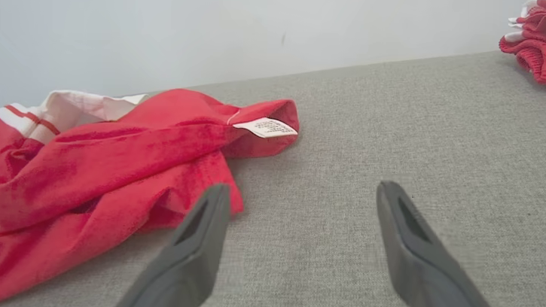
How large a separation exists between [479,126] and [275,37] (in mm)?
396

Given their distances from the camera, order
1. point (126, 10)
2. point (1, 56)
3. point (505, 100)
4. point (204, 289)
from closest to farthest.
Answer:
1. point (204, 289)
2. point (505, 100)
3. point (126, 10)
4. point (1, 56)

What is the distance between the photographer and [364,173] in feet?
0.774

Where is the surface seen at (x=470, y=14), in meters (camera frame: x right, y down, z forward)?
(0.283, -0.201, 0.510)

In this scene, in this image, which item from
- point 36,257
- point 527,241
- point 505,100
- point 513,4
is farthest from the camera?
point 513,4

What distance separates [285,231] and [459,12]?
1.538 feet

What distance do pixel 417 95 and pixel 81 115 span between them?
25.8cm

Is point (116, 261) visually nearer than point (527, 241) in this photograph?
No

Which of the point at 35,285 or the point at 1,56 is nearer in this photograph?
the point at 35,285

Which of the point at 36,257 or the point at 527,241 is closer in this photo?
the point at 527,241

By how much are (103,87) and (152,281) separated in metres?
0.678

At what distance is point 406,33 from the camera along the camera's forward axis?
21.26 inches

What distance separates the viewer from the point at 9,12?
2.144ft

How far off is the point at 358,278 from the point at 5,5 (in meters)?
0.732

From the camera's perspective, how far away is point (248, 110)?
250mm

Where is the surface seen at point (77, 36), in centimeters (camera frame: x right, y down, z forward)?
(-31.6, -19.0, 65.1)

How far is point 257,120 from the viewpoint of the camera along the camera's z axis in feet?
0.786

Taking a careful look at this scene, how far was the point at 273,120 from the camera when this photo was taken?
0.802 ft

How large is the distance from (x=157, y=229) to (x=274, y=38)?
427mm

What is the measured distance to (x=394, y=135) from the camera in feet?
0.866

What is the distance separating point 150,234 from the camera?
23.2cm

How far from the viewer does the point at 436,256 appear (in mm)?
79

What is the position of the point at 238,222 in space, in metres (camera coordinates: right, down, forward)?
(-0.020, 0.042, 0.224)
